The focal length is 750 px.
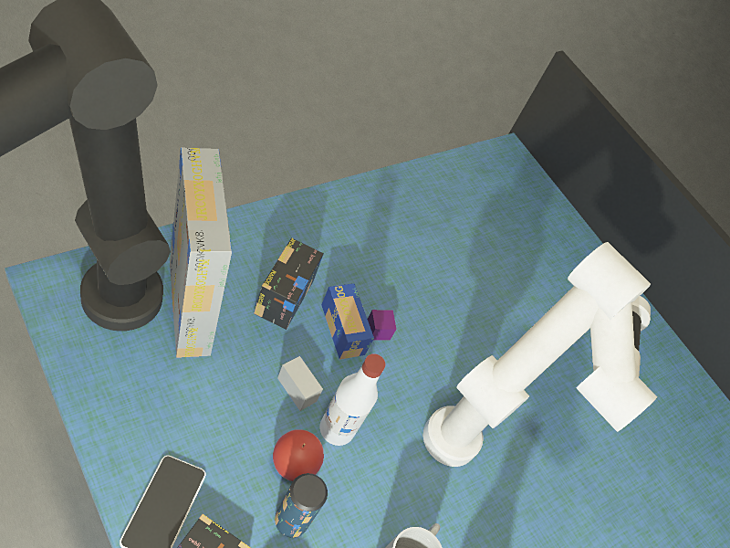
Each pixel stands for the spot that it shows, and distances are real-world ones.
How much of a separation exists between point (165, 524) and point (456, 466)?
0.475 meters

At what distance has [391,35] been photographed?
2923 millimetres

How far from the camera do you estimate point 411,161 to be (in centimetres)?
164.7

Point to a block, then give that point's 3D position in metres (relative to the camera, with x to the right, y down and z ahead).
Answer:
[299, 383], at (-0.106, 0.177, 1.218)

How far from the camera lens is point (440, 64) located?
2900 millimetres

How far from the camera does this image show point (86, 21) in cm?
80.9

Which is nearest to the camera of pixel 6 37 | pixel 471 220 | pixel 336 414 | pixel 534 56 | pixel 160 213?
pixel 336 414

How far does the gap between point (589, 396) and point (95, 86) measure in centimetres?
75.3

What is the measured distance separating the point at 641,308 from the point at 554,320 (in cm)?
17.2

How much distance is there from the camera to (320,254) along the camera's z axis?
1.321 meters

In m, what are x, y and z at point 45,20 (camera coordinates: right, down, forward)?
(-0.346, -0.274, 0.814)

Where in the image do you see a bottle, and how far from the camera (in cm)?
(352,402), 111.0 cm

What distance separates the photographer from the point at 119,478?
3.631ft

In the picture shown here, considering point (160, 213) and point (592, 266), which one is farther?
point (160, 213)

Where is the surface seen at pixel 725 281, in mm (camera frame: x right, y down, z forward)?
(686, 15, 1429)

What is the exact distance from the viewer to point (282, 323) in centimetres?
131.3

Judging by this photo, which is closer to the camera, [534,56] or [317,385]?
[317,385]

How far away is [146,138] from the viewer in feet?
7.566

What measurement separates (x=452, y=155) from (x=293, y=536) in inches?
36.36
